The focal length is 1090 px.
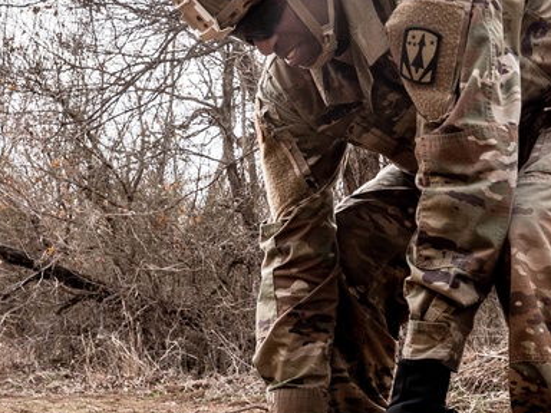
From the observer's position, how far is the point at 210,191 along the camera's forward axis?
33.8 ft

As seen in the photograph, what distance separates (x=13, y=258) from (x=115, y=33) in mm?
2951

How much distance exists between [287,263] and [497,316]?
548 centimetres

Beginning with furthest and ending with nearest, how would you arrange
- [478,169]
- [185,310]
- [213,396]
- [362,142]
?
[185,310] → [213,396] → [362,142] → [478,169]

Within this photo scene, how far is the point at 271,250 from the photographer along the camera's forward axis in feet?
9.11

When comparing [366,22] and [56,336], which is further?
[56,336]

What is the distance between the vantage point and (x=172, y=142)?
1025cm

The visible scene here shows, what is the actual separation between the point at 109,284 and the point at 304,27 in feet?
28.0

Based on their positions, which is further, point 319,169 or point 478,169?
point 319,169

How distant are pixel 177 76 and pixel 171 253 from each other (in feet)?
6.08

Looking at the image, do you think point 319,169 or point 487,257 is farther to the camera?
point 319,169

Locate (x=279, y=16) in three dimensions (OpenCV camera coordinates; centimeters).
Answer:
(1, -46, 263)

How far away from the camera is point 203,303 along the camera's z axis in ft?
33.8

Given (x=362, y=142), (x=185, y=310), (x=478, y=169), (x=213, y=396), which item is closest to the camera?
(x=478, y=169)

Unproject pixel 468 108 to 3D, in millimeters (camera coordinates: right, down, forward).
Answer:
(404, -206, 2303)

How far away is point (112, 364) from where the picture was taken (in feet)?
33.1

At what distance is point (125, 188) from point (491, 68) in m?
8.55

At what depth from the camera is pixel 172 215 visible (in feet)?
33.8

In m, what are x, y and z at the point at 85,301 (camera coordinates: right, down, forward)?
(-1.96, 0.98, 11.21)

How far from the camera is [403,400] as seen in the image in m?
2.18

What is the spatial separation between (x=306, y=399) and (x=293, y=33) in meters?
0.88

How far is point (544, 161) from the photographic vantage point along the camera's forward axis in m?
2.43

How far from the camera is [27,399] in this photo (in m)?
9.05
